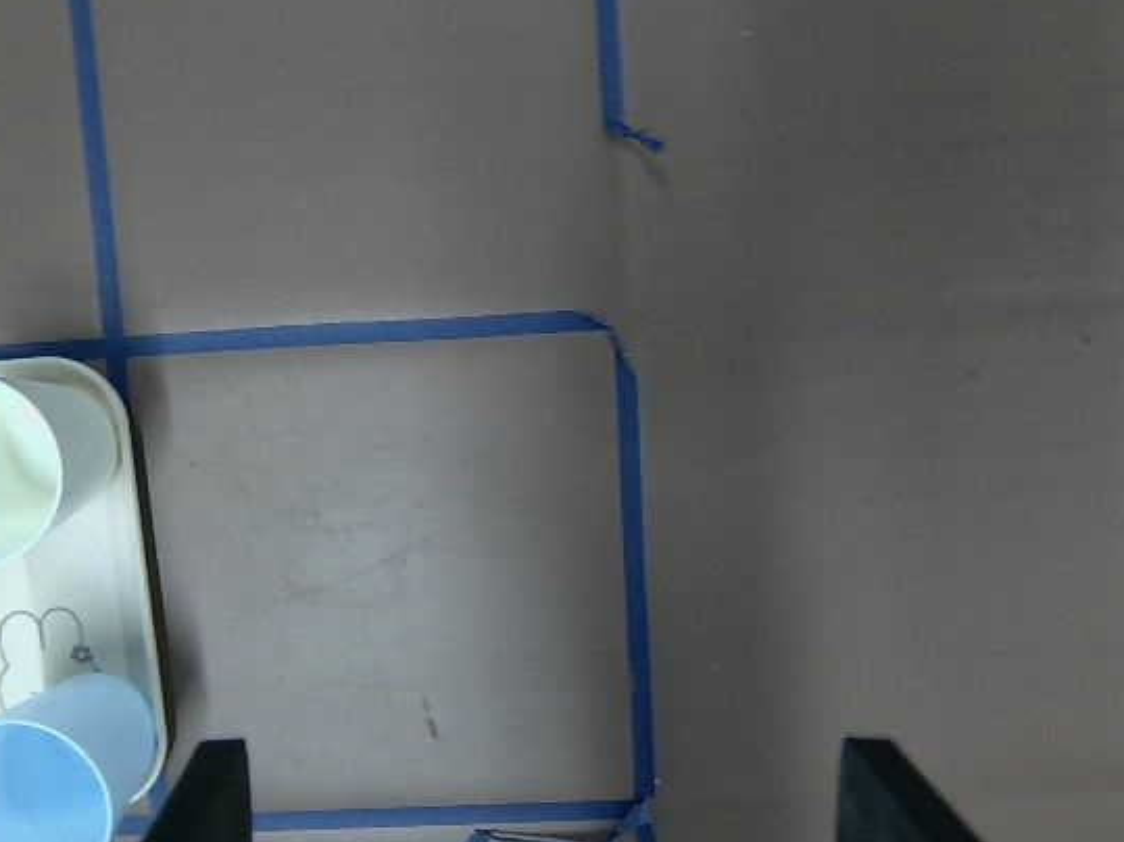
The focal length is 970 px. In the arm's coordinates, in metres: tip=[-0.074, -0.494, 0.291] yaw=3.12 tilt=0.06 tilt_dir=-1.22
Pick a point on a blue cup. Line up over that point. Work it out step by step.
Blue cup: at (30, 795)
Going straight down, the gripper lands at: (524, 497)
Error right in the picture ≈ -0.233 m
Error up in the picture ≈ -0.132 m
Picture right, in the arm's axes = (cos(yaw), sin(yaw)) = (cos(3.12), sin(3.12)) = (-1.000, 0.022)
Picture up, in the arm's axes = (-sin(yaw), cos(yaw)) = (-0.022, -1.000)
Move = error right × picture right + error up × picture up = -0.233 × (-1.000, 0.022) + (-0.132) × (-0.022, -1.000) = (0.236, 0.127) m
New position = tip + move = (-0.074, -0.494) + (0.236, 0.127) = (0.162, -0.367) m
Distance to move = √(0.236² + 0.127²) = 0.268 m
Already lined up (within 0.02 m)? 0.268 ≥ 0.02, so no
